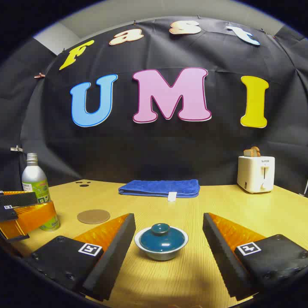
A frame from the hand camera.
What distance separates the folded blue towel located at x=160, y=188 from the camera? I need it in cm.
61.5 cm

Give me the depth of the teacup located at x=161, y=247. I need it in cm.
14.8 cm

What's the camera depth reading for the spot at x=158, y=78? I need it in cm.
61.9 cm

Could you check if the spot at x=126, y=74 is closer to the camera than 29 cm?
nope

